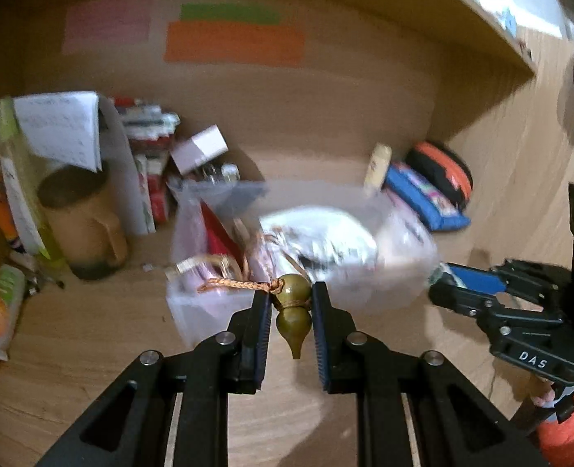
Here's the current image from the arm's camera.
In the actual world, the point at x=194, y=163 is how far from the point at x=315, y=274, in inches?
9 inches
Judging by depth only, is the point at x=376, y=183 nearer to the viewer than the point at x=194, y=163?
no
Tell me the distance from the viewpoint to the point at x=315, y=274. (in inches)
7 inches
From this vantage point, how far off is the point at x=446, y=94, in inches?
16 inches
